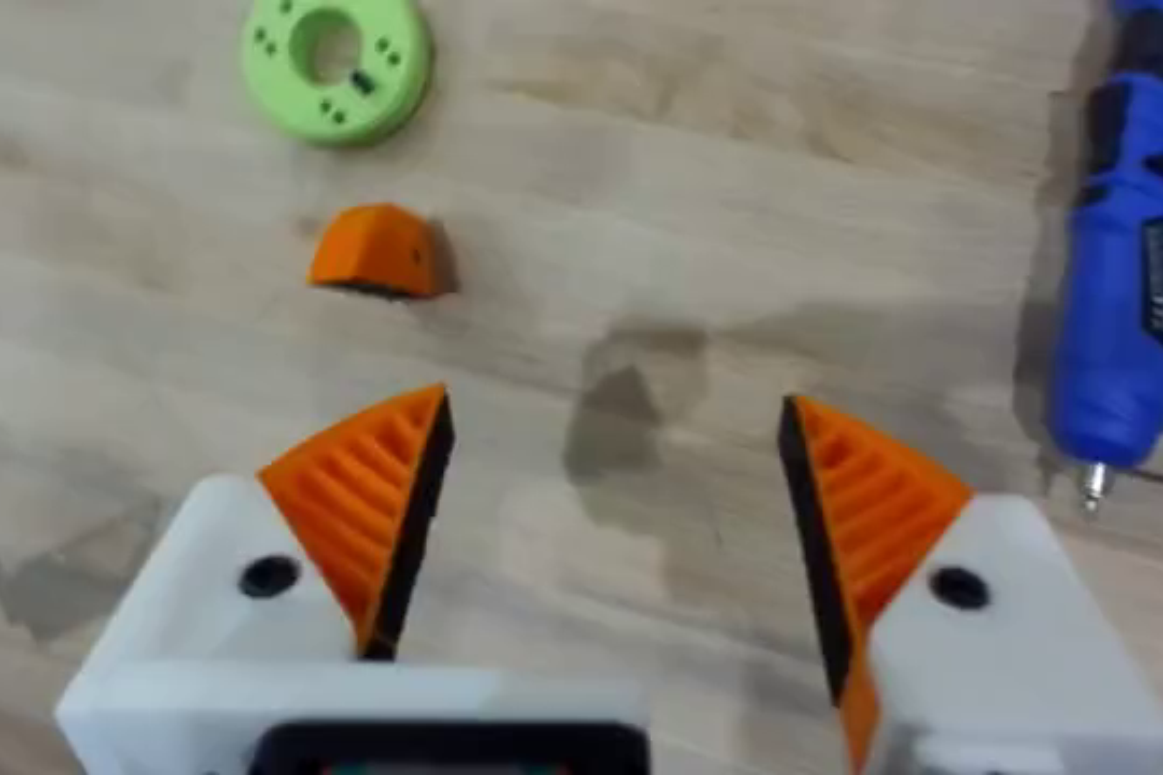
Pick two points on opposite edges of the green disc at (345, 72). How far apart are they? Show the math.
Physical span ≈ 9.1 cm
Endpoints: (244, 72), (429, 72)
Span in pixels = 429 - 244 = 185 px
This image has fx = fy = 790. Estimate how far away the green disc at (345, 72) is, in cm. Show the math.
Distance from the camera = focal length · physical span / span in pixels = 790 · 9.1 / 185 = 38.9 cm
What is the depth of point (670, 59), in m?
0.370
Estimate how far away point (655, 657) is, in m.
0.375
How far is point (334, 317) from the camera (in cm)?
39.5
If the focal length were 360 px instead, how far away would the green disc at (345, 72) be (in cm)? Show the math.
Distance from the camera = focal length · physical span / span in pixels = 360 · 9.1 / 185 = 17.7 cm
